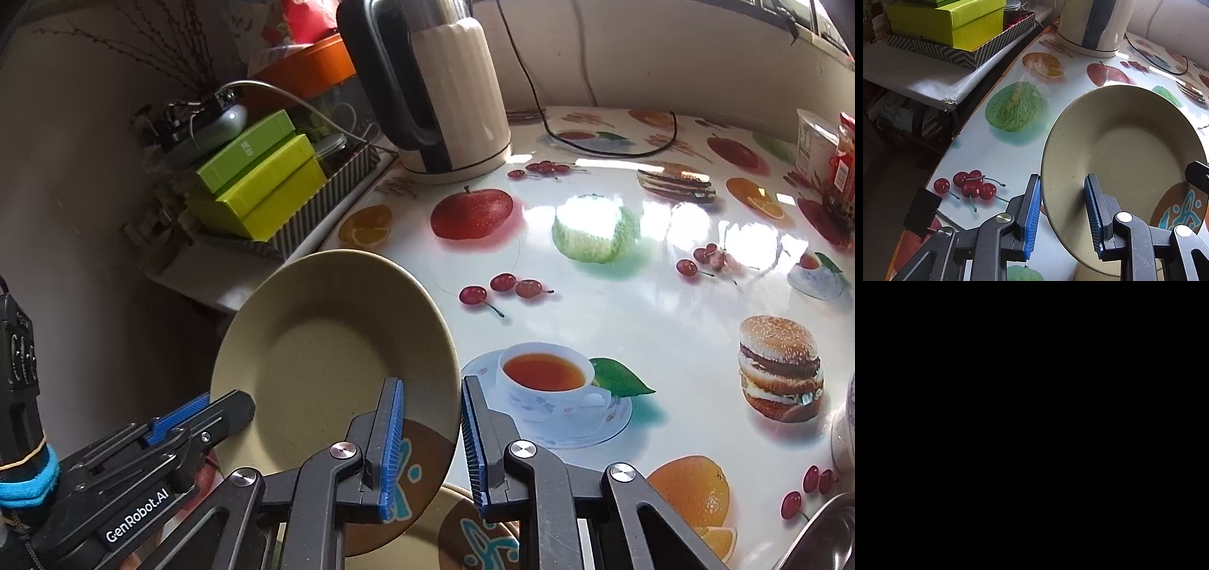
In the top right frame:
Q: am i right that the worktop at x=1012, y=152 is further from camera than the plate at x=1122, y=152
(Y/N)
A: Y
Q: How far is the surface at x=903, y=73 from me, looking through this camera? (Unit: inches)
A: That's 11.5 inches.
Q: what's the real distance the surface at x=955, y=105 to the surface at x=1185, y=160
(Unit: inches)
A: Roughly 11.5 inches in a straight line.
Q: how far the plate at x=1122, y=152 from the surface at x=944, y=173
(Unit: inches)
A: Looks like 7.0 inches.
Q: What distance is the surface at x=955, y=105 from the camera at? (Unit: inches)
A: About 10.7 inches from the camera.
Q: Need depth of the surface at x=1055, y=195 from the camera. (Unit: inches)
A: I'd say 4.4 inches.
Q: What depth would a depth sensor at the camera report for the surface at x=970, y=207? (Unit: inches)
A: Depth: 7.1 inches.
